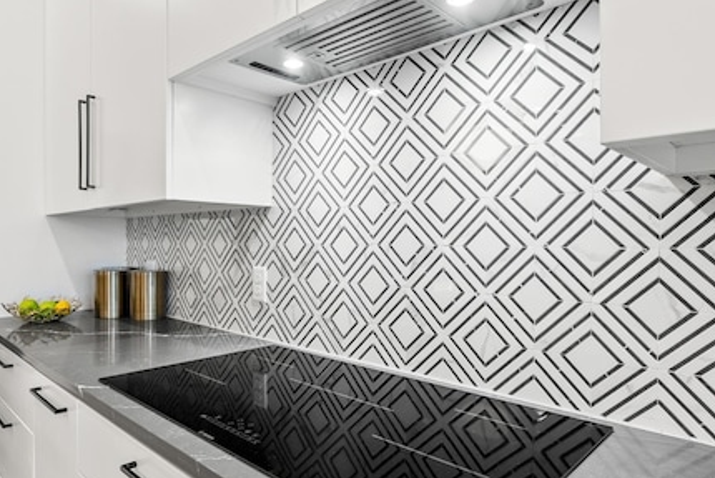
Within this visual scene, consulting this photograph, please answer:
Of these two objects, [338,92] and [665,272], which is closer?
[665,272]

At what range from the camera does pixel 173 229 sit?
2.08 metres

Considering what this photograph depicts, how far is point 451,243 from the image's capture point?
3.94 ft

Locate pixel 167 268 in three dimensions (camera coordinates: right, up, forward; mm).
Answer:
(-815, -128, 2145)

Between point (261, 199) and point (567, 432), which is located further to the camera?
point (261, 199)

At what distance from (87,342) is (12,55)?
4.13ft

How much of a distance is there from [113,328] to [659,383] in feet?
5.59

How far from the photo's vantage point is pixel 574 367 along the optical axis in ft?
3.38

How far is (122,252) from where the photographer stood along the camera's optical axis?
237cm

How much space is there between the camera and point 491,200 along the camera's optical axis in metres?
1.14

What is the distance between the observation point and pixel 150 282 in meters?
2.07

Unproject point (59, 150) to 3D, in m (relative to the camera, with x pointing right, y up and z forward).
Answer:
(-1.19, 0.35, 1.97)

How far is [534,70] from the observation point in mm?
1074

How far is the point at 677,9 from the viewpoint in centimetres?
60

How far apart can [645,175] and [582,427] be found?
1.50ft

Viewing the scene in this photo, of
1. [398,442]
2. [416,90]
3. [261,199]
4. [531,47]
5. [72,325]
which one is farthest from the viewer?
[72,325]

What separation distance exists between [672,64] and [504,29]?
0.57 meters

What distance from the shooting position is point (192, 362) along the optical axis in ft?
4.62

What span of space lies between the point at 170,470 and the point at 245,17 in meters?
0.91

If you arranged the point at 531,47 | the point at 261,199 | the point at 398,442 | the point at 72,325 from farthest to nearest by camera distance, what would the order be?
the point at 72,325 → the point at 261,199 → the point at 531,47 → the point at 398,442

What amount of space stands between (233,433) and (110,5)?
1433 mm

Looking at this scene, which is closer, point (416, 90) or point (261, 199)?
point (416, 90)

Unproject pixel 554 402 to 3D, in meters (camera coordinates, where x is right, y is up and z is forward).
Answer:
(0.38, -0.32, 1.06)
